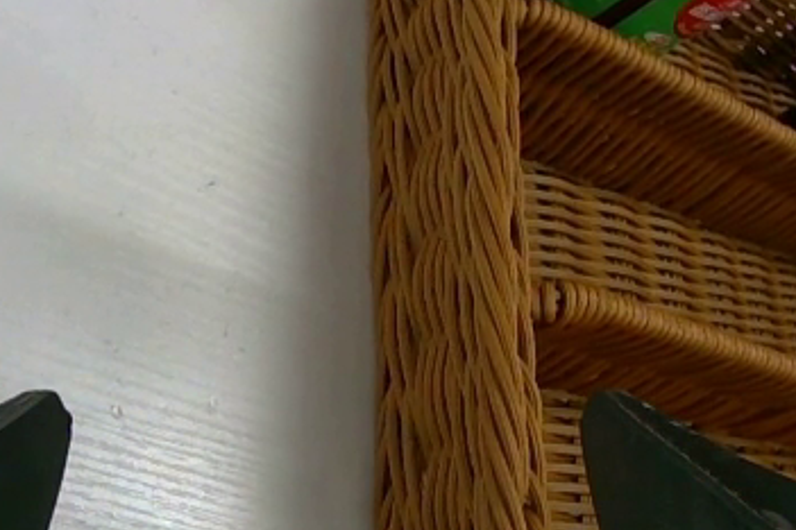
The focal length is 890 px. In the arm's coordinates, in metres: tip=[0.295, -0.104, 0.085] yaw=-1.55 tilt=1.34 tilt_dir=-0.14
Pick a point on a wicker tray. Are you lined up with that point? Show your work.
Wicker tray: at (599, 220)
Where the gripper would land if it went straight down: (155, 493)
Error right in the image ≈ 0.147 m
Error up in the image ≈ 0.110 m
Image right, in the arm's axes = (cos(yaw), sin(yaw)) = (cos(-1.55), sin(-1.55)) = (0.021, -1.000)
Image up, in the arm's axes = (-sin(yaw), cos(yaw)) = (1.000, 0.021)
Move = error right × image right + error up × image up = 0.147 × (0.021, -1.000) + 0.110 × (1.000, 0.021) = (0.113, -0.145) m
Target = tip + move = (0.295, -0.104) + (0.113, -0.145) = (0.408, -0.249) m
Distance to move = √(0.113² + (-0.145)²) = 0.184 m
Lined up (within 0.02 m)? 0.184 ≥ 0.02, so no
